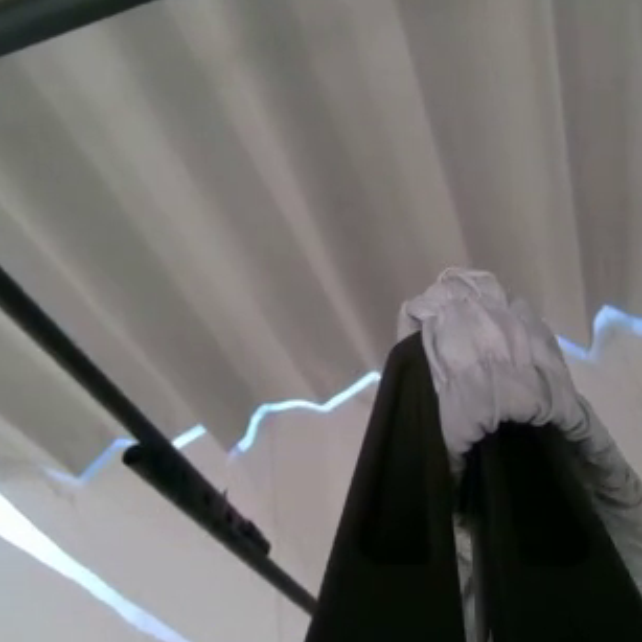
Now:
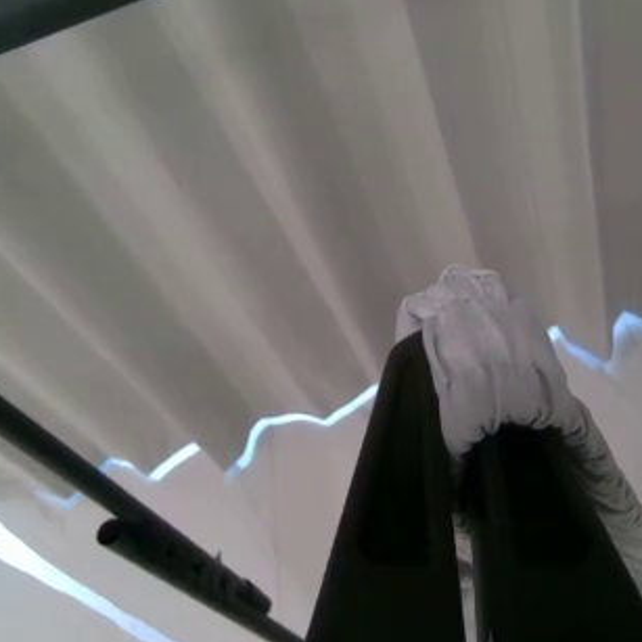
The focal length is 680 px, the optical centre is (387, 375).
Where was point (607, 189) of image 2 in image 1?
[584, 185]
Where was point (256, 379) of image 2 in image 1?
[258, 365]
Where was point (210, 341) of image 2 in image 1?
[217, 325]
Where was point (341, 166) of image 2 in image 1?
[341, 160]
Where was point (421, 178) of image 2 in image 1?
[414, 173]
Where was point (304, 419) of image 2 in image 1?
[303, 405]
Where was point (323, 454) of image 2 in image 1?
[321, 441]
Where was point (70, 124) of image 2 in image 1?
[97, 117]
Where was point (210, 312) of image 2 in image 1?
[217, 297]
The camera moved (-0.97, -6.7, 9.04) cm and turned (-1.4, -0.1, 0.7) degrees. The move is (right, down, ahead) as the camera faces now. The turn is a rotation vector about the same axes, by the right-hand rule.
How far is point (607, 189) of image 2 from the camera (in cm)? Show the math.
Same point in image 1: (584, 185)
Lens distortion: small
With the camera's turn undone = (584, 185) rotated by (1.4, 0.1, -0.7) degrees = (584, 164)
Shift in y = 164 - 189 = -25 px
Pixels from centre = 164 - 375 = -211 px
Depth = (focal length × move down - pixels from centre × move ahead) / shift = (680 × (-6.7) - (-211) × 9.04) / (-25) = (-4556 - (-1907.44)) / (-25) = -2648.56 / (-25) = 105.9 cm
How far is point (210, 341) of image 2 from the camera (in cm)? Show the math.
Same point in image 1: (217, 325)
Lens distortion: small
With the camera's turn undone = (217, 325) rotated by (1.4, 0.1, -0.7) degrees = (217, 310)
Shift in y = 310 - 341 = -31 px
Pixels from centre = 310 - 375 = -65 px
Depth = (focal length × move down - pixels from centre × move ahead) / shift = (680 × (-6.7) - (-65) × 9.04) / (-31) = (-4556 - (-587.6)) / (-31) = -3968.4 / (-31) = 128.0 cm
